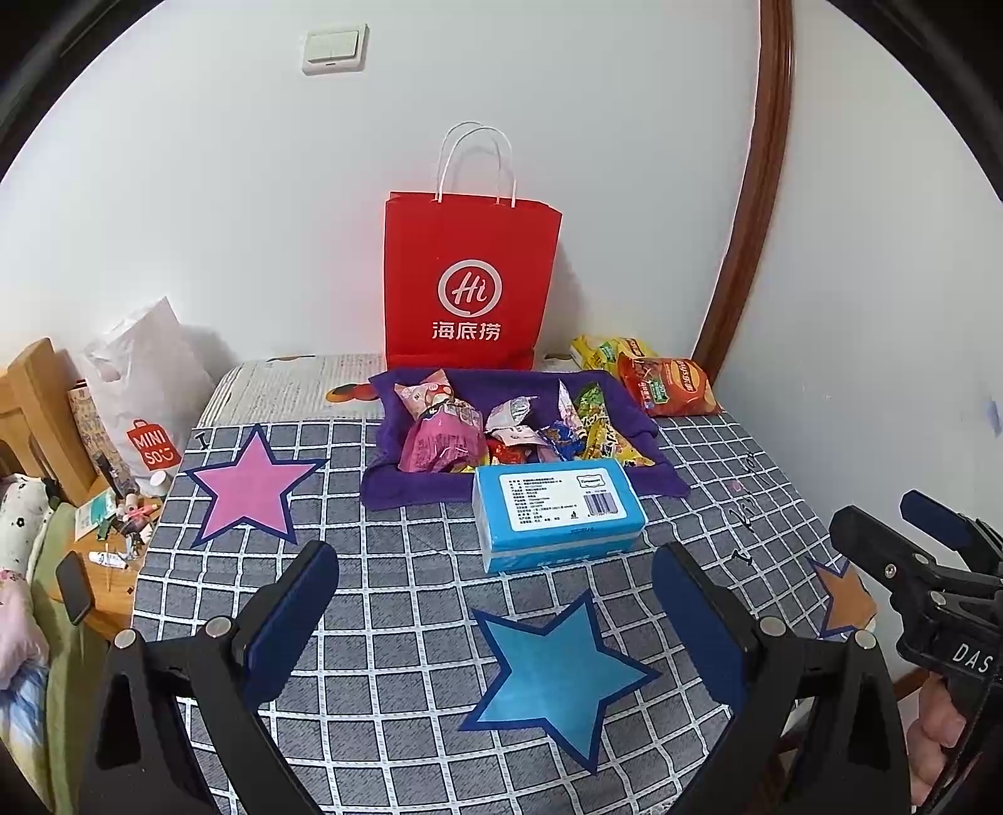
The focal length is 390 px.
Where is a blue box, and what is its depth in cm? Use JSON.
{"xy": [555, 513], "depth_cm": 34.0}
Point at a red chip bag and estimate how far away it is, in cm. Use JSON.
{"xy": [663, 386], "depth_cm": 57.7}
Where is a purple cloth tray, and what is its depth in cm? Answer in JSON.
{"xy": [388, 488], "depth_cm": 37.9}
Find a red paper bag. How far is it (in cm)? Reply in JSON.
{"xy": [468, 264], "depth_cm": 46.2}
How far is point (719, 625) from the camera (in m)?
0.069
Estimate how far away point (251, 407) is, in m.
0.480
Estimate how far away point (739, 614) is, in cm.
6.9
